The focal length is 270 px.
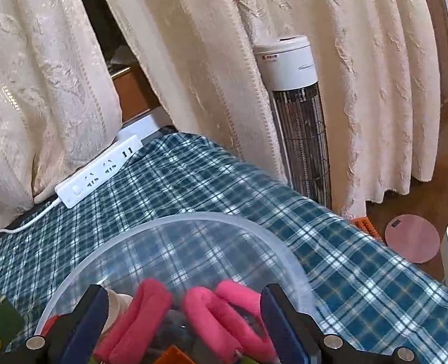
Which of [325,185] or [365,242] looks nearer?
[365,242]

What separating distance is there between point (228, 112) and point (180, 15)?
21.6 centimetres

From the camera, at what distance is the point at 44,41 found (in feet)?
1.01

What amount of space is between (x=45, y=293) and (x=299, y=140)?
57.5 centimetres

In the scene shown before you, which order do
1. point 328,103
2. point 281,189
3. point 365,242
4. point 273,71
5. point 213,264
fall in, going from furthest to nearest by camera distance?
1. point 328,103
2. point 273,71
3. point 281,189
4. point 213,264
5. point 365,242

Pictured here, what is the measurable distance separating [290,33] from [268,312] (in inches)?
29.51

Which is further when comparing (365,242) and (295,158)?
(295,158)

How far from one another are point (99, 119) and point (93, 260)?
0.889 ft

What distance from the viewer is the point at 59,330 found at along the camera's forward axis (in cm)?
6.3

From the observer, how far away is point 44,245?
1.153 ft

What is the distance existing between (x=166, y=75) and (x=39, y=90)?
0.867 feet

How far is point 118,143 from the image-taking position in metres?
0.48

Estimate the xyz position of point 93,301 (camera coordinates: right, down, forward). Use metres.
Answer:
(-0.048, 0.044, 0.084)

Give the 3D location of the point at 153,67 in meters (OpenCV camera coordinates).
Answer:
(-0.134, -0.238, 0.503)

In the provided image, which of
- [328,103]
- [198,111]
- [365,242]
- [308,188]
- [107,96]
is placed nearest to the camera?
[365,242]

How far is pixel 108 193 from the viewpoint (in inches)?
16.40

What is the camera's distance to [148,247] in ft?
0.85

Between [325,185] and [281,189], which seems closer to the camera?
[281,189]

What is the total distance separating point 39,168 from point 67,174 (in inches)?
4.65

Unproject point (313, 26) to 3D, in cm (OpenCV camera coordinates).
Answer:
(25.6, -42.8, 62.3)

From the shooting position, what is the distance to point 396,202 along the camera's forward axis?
112.5 cm

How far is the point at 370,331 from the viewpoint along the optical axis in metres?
0.14

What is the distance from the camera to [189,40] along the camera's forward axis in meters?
0.47
